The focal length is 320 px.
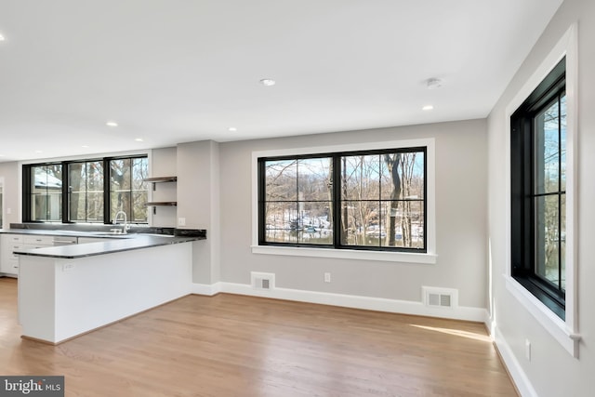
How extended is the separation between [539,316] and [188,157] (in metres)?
4.61

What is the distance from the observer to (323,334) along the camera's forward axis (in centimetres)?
341

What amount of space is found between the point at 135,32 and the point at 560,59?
2.30 meters

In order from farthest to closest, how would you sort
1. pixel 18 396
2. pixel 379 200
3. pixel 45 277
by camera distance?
1. pixel 379 200
2. pixel 45 277
3. pixel 18 396

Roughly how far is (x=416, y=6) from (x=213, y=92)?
71.6 inches

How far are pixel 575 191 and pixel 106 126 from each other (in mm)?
4570

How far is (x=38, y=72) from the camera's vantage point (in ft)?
7.92

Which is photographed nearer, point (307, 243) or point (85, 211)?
point (307, 243)

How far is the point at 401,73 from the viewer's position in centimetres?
246

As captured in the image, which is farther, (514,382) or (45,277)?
(45,277)

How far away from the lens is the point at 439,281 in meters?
3.89

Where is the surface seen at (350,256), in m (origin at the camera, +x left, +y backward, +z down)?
(-0.69, -4.28, 0.76)

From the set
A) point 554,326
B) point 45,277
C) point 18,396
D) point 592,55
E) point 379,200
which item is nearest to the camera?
point 592,55

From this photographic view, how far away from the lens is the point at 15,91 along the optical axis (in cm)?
280

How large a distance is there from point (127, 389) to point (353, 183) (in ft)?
10.7

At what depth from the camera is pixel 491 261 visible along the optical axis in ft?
11.1

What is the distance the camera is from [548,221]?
7.22 ft

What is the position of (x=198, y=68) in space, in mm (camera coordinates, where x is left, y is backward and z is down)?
(719, -2352, -945)

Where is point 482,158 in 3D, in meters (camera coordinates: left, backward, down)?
(-2.13, -3.71, -0.46)

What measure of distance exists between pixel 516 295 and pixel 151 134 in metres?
4.51

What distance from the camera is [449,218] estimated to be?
385cm

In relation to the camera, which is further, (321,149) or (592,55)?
(321,149)

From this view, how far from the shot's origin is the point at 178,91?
112 inches
